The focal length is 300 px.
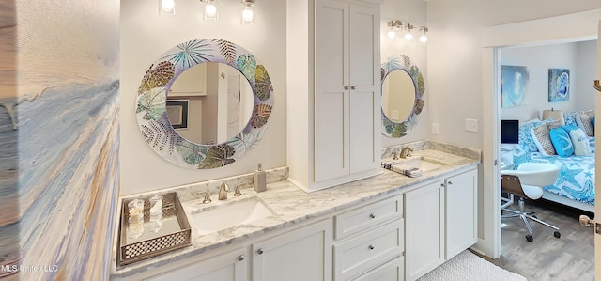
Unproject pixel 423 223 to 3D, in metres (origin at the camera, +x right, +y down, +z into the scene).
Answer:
(0.93, 0.63, 2.31)

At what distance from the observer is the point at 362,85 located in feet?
7.11

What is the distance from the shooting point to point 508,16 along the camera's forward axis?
2467 millimetres

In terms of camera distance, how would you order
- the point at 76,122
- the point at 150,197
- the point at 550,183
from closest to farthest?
1. the point at 76,122
2. the point at 150,197
3. the point at 550,183

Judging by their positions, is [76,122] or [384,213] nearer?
[76,122]

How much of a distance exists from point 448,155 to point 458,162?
9.9 inches

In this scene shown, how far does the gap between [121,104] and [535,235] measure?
3847 millimetres

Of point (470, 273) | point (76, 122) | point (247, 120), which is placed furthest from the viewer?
point (470, 273)

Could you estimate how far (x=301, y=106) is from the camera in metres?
2.01

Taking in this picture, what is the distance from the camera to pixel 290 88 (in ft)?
7.00

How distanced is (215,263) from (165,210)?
0.49 metres

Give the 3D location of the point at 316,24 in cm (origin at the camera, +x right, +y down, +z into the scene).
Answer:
(10, -73, 191)

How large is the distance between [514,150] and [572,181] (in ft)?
2.26

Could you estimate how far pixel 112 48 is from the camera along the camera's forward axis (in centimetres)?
87

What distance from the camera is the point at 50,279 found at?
0.93ft

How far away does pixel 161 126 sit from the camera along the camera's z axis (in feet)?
5.68

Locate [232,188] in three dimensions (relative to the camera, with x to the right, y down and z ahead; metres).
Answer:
(-0.45, 0.31, 1.99)

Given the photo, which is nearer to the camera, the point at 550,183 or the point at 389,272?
the point at 389,272

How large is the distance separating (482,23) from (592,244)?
2.32 metres

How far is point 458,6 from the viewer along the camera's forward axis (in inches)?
110

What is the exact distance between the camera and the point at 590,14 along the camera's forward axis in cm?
204

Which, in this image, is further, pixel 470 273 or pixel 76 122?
pixel 470 273

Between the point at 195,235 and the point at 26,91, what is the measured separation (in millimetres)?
1315
